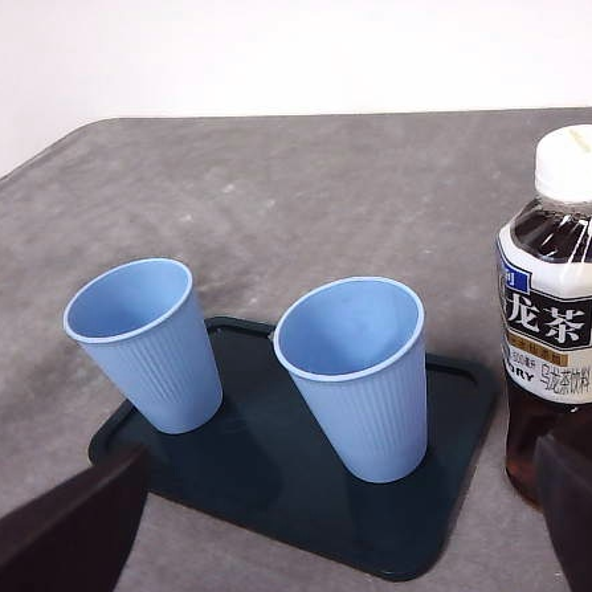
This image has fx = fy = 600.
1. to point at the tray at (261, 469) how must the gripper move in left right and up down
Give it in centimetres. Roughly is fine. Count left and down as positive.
[+5, +16]
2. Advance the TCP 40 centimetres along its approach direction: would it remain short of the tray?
No
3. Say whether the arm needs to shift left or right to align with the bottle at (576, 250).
right
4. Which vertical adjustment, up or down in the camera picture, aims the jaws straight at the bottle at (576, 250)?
up
